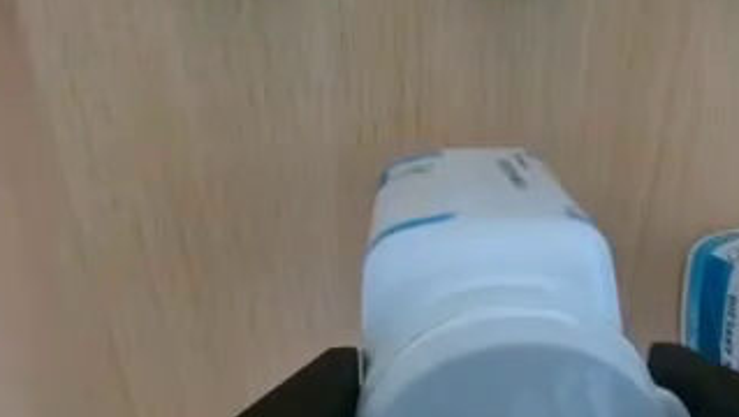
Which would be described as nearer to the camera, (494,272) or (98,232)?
(494,272)

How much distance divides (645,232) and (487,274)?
0.303 feet

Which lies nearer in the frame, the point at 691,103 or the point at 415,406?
the point at 415,406

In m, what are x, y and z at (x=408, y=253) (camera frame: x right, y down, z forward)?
(0.005, 0.006, 0.101)

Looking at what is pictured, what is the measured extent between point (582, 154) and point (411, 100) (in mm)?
41

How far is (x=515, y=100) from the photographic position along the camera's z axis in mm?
167

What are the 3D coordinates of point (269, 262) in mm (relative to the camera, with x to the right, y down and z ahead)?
(-22, 12, 169)

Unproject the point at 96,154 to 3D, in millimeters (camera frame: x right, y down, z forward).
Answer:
(-57, -11, 164)

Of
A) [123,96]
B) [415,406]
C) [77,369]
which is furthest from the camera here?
[77,369]

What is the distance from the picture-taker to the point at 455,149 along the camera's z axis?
0.552 feet

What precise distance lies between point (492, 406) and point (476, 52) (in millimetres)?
104

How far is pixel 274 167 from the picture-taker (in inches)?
6.55

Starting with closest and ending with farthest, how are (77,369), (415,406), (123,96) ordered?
(415,406)
(123,96)
(77,369)

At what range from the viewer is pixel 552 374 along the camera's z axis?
77mm

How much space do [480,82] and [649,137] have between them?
0.042 metres

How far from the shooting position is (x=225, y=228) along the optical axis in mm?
168

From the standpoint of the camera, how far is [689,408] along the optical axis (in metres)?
0.086

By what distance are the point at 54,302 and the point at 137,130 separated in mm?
180

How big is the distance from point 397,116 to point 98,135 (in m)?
0.063

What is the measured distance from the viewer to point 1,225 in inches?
12.21

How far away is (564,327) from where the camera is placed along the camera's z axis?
0.079 metres

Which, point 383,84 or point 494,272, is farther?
point 383,84

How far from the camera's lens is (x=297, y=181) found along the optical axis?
167 mm
